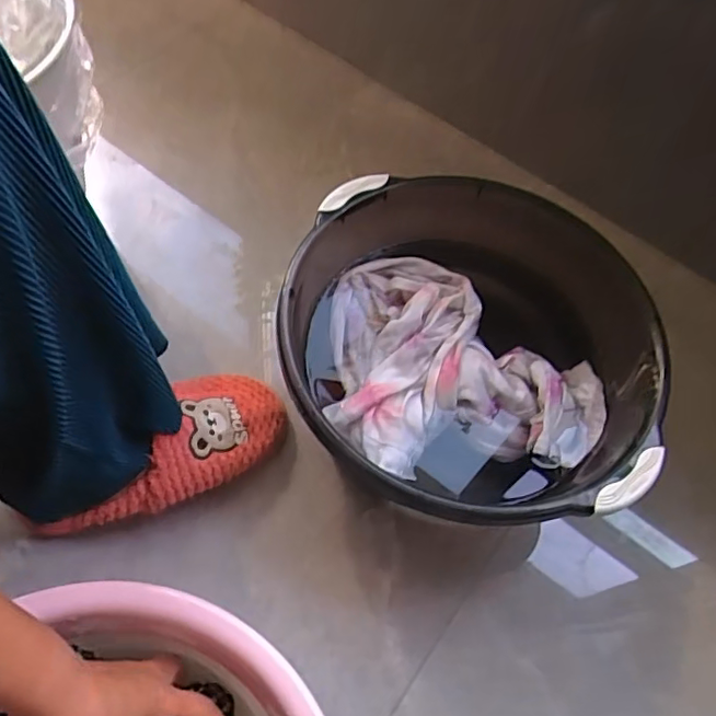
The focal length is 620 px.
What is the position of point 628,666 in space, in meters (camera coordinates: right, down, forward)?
(0.264, 0.301, 0.602)

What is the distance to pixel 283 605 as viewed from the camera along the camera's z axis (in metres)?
0.571

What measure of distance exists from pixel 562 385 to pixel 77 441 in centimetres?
45.8

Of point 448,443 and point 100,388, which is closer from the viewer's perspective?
point 100,388

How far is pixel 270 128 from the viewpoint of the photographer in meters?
0.906

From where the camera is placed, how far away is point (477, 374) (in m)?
0.616

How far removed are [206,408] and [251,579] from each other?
0.167 m

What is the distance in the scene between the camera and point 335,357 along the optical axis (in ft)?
2.117

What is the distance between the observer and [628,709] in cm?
58.3

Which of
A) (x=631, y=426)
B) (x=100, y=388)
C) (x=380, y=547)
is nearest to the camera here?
(x=100, y=388)

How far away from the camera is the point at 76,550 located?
0.583 m

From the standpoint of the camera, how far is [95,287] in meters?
0.386

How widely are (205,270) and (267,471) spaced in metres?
0.285

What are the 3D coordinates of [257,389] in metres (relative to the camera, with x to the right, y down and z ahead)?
(-0.105, 0.033, 0.648)

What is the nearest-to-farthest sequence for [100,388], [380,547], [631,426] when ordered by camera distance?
[100,388] → [631,426] → [380,547]

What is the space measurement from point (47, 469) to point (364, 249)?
0.385m

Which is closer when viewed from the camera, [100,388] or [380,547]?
[100,388]

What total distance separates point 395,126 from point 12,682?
837 millimetres

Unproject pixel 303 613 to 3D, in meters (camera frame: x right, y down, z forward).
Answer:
(-0.051, 0.240, 0.578)

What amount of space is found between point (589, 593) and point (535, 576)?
5.9 cm

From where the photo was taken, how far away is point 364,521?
2.072 feet

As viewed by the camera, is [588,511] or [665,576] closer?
[588,511]

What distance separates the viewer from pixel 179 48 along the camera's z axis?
107.4cm
